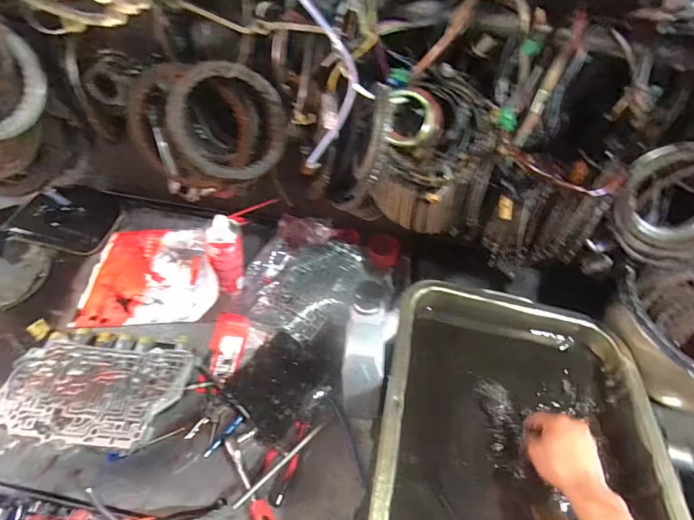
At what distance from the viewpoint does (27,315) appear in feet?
2.53

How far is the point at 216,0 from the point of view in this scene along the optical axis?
0.67m

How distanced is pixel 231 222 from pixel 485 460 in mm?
553

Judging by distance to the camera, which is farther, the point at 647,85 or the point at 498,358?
the point at 498,358

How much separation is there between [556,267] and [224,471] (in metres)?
0.78

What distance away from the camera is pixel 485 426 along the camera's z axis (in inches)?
22.51

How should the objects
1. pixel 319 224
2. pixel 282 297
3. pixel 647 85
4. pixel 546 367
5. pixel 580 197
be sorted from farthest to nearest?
pixel 319 224
pixel 282 297
pixel 546 367
pixel 580 197
pixel 647 85

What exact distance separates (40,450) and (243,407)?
299 millimetres

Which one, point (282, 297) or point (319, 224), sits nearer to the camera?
point (282, 297)

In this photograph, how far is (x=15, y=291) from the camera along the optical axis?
0.81 meters

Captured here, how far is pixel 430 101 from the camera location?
51.6 centimetres

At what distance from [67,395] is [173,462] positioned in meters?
0.18

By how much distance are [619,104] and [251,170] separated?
1.699 feet

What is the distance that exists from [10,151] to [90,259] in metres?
0.26

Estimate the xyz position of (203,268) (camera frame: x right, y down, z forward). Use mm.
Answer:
(-299, 17, 825)

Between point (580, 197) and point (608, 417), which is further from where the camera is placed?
point (608, 417)

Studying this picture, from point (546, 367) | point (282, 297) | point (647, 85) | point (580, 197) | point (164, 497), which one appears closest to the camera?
point (647, 85)

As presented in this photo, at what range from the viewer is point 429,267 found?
842mm

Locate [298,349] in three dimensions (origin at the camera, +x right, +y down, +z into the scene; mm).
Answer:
(-89, 164, 722)

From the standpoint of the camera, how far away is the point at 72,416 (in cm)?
54.6

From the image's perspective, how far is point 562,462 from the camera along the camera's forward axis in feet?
1.58

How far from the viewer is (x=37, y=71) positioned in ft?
1.97

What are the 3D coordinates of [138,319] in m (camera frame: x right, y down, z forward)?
(-0.399, 0.114, 0.757)
